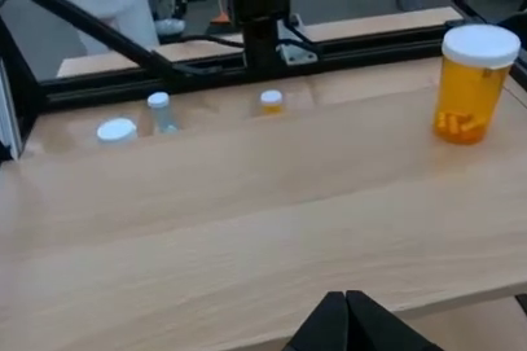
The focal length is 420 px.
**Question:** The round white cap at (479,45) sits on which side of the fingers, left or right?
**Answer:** right

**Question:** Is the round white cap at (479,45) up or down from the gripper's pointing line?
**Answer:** up

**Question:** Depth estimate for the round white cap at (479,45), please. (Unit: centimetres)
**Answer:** 24.7

